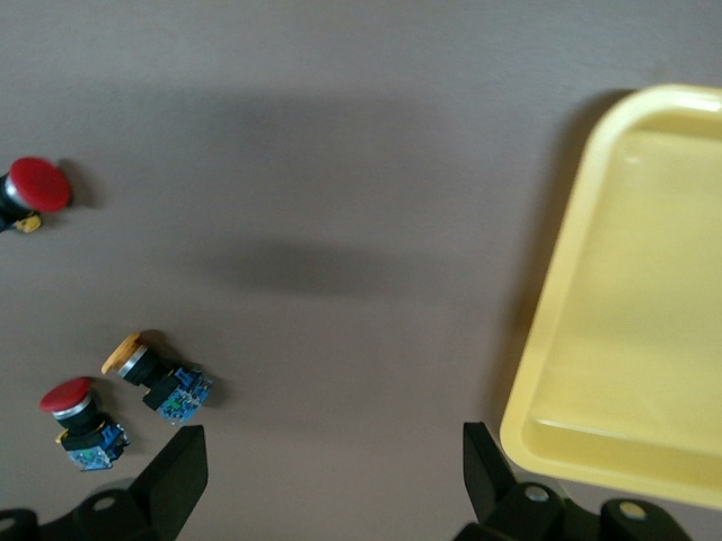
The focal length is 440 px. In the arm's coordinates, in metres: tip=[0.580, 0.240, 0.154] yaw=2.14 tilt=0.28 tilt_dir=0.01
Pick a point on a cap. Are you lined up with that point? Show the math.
Cap: at (41, 186)
Going straight down, the gripper lands at: (379, 279)
Offset right in the image ≈ -0.228 m
Offset up in the image ≈ 0.067 m
Image right, in the arm's axes = (cos(yaw), sin(yaw)) = (cos(2.14), sin(2.14)) = (-0.539, 0.842)
Image up, in the arm's axes = (-sin(yaw), cos(yaw)) = (-0.842, -0.539)
Move = offset right · image right + offset up · image up = -0.228 · (-0.539, 0.842) + 0.067 · (-0.842, -0.539) = (0.066, -0.228) m
New position = tip + move = (0.580, 0.240) + (0.066, -0.228) = (0.646, 0.012) m
Distance to move = √(0.066² + (-0.228)²) = 0.237 m
Lined up (within 0.02 m)? 0.237 ≥ 0.02, so no
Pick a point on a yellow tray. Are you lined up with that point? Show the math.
Yellow tray: at (615, 406)
Going straight down, the gripper lands at: (379, 279)
Offset right in the image ≈ 0.176 m
Offset up in the image ≈ -0.094 m
Image right, in the arm's axes = (cos(yaw), sin(yaw)) = (cos(2.14), sin(2.14)) = (-0.539, 0.842)
Image up, in the arm's axes = (-sin(yaw), cos(yaw)) = (-0.842, -0.539)
Move = offset right · image right + offset up · image up = 0.176 · (-0.539, 0.842) + (-0.094) · (-0.842, -0.539) = (-0.016, 0.199) m
New position = tip + move = (0.580, 0.240) + (-0.016, 0.199) = (0.564, 0.439) m
Distance to move = √((-0.016)² + 0.199²) = 0.200 m
Lined up (within 0.02 m)? 0.200 ≥ 0.02, so no
